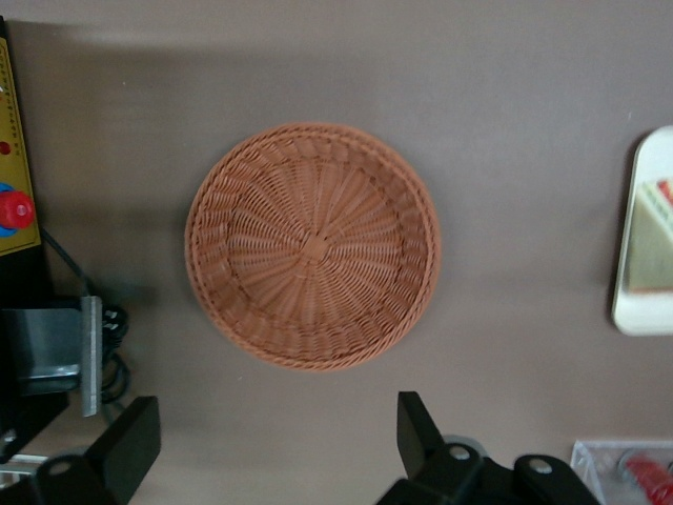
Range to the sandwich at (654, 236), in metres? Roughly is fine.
roughly 0.52m
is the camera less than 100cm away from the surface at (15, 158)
yes
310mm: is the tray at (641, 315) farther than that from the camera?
yes
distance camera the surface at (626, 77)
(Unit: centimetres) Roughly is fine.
roughly 48cm
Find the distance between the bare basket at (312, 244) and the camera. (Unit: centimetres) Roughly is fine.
roughly 51cm
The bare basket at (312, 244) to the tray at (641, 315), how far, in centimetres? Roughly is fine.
roughly 46cm
